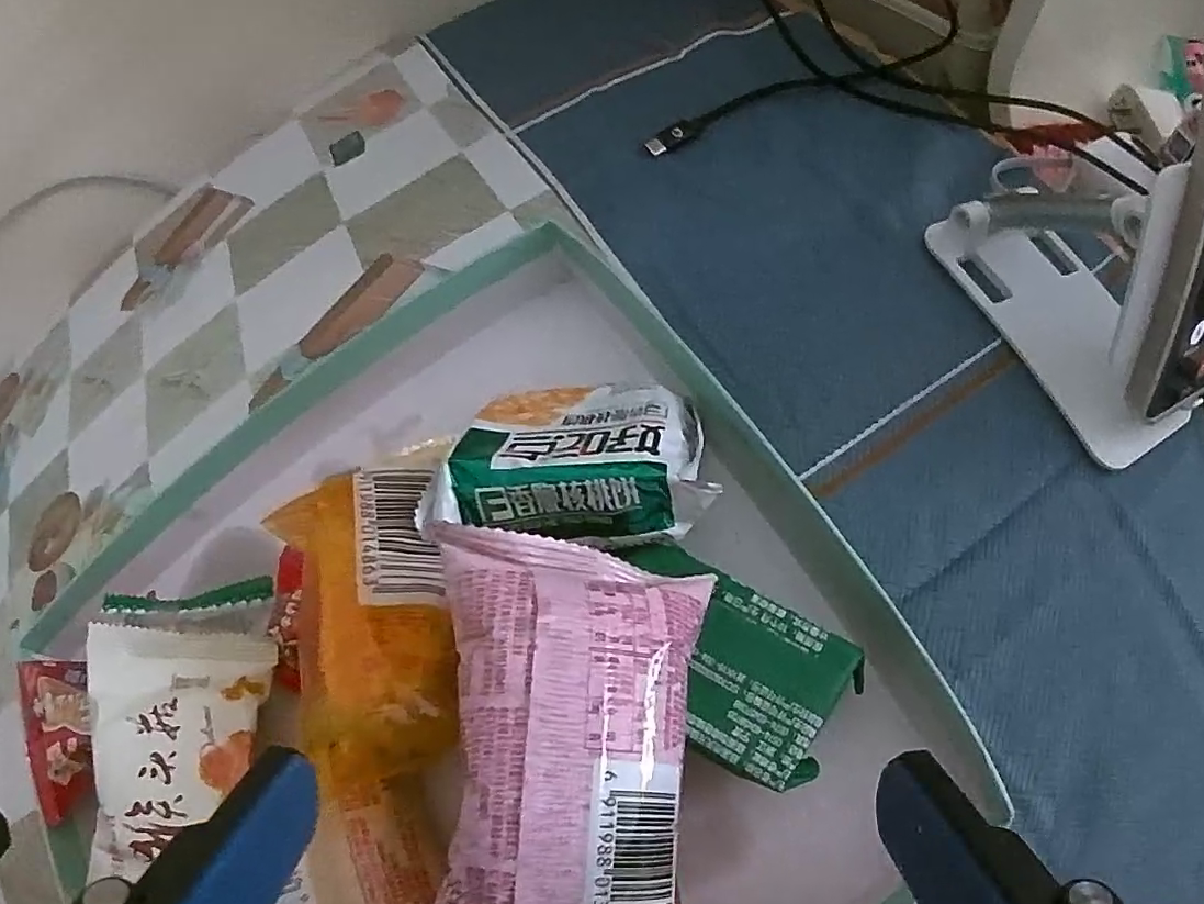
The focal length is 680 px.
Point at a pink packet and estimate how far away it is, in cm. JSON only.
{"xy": [558, 897], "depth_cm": 11.2}
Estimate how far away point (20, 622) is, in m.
0.260
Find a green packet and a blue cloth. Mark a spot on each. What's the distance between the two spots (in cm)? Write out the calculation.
Green packet: pixel (600, 467), depth ≈ 15.7 cm
Blue cloth: pixel (1149, 640), depth ≈ 15.6 cm
Offset in the image plane ≈ 17.8 cm
Depth offset = 15.7 - 15.6 = 0.1 cm
Straight-line distance = sqrt(offset in the image plane^2 + depth offset^2) = sqrt(17.8^2 + 0.1^2) = 17.8 cm
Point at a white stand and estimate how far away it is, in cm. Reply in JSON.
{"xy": [1039, 293], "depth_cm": 19.3}
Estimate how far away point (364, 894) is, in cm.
14.8
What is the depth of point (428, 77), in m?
0.304
